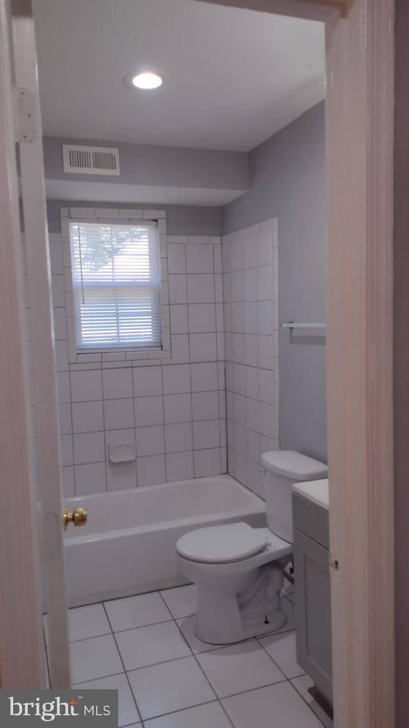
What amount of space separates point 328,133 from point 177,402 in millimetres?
2567

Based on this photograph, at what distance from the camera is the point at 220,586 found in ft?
7.47

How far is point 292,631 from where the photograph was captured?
7.75 feet

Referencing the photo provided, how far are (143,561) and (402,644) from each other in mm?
1947

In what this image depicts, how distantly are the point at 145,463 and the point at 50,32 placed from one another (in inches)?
97.4

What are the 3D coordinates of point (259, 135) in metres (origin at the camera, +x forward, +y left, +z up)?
(2.72, -0.30, 1.24)

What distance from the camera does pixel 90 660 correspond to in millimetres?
2211

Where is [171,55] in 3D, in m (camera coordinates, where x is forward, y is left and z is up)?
(1.88, 0.12, 1.16)

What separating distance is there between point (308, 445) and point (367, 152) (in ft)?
5.91

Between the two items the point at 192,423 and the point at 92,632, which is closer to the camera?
the point at 92,632

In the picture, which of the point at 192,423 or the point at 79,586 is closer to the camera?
the point at 79,586

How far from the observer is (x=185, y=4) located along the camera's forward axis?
1.56m

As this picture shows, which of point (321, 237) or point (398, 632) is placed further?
point (321, 237)

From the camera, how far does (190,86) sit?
83.5 inches

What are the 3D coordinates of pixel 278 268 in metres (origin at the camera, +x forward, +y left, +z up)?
(2.73, -0.41, 0.52)

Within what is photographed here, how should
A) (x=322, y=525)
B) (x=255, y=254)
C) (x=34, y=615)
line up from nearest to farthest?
(x=34, y=615), (x=322, y=525), (x=255, y=254)

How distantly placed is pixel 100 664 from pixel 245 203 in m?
2.57

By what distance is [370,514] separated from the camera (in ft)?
3.25

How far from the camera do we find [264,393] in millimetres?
2986

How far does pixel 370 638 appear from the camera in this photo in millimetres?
1006

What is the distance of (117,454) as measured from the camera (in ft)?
10.8

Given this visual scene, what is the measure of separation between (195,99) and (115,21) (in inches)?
25.5

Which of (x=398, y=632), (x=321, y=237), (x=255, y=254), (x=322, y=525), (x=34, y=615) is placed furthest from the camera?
(x=255, y=254)
